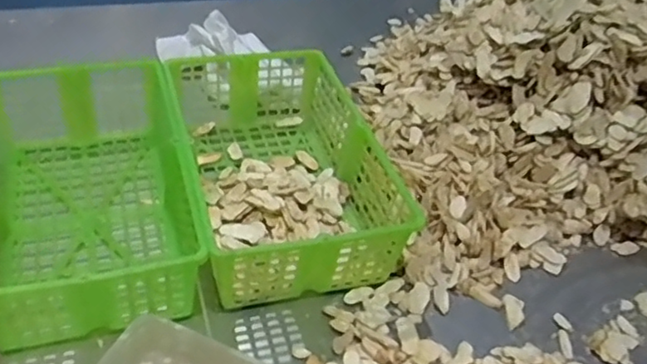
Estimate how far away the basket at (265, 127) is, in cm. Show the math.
Edge pixels: (277, 51), (323, 292)
Actual size ≈ 29.0 cm
Size in pixels = sqrt((323 - 277)^2 + (292 - 51)^2) = 245 px
Focal length ≈ 610 px
Distance = focal length * actual size / size in pixels = 610 * 29.0 / 245 = 72.2 cm
